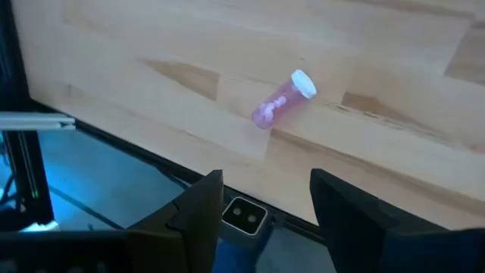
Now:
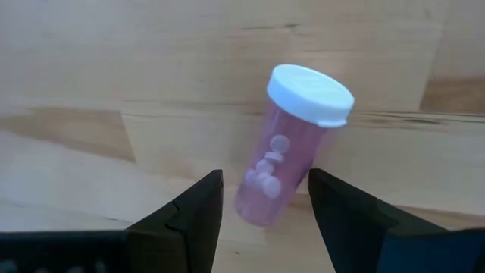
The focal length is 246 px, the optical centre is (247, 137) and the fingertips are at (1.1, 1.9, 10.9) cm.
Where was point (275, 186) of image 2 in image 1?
[270, 116]
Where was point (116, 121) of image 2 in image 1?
[215, 78]
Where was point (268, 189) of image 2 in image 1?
[267, 116]
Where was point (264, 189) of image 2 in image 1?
[265, 115]
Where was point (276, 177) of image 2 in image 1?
[272, 112]
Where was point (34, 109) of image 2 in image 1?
[179, 63]
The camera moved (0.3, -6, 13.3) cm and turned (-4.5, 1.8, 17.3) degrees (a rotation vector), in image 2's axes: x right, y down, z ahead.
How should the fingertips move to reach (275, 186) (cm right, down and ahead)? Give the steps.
Match in image 1: (270, 116)
Lens distortion: small
With the camera's turn undone = (270, 116) rotated by (4.5, -1.8, -17.3) degrees = (252, 92)
Disparity in y = 92 - 186 = -94 px
Pixels from centre = 92 - 137 = -45 px
Depth = (focal length × move down - pixels from centre × move ahead) / disparity = (246 × (-6) - (-45) × 13.3) / (-94) = (-1476 - (-598.5)) / (-94) = -877.5 / (-94) = 9.3 cm
Right of the camera = (x - centre x) × depth / focal length = (275 - 247) × 9.3 / 246 = 1.1 cm
Down from the camera = (y - centre y) × depth / focal length = (186 - 137) × 9.3 / 246 = 1.9 cm
From the fingertips = (right, down, depth) - fingertips = (1.1, 1.9, 9.3) - (1.1, 1.9, 10.9) = (0.0, 0.0, -1.6) cm
Between the fingers? yes
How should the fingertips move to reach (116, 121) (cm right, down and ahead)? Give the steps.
Match in image 1: (215, 78)
Lens distortion: small
With the camera's turn undone = (215, 78) rotated by (4.5, -1.8, -17.3) degrees = (187, 71)
Disparity in x = 187 - 116 = 71 px
Pixels from centre = 187 - 247 = -60 px
Depth = (focal length × move right - pixels from centre × move ahead) / disparity = (246 × 0.3 - (-60) × 13.3) / 71 = (73.8 - (-798)) / 71 = 871.8 / 71 = 12.3 cm
Right of the camera = (x - centre x) × depth / focal length = (116 - 247) × 12.3 / 246 = -6.6 cm
Down from the camera = (y - centre y) × depth / focal length = (121 - 137) × 12.3 / 246 = -0.8 cm
From the fingertips = (right, down, depth) - fingertips = (-6.6, -0.8, 12.3) - (1.1, 1.9, 10.9) = (-7.7, -2.7, 1.4) cm
Between the fingers? no
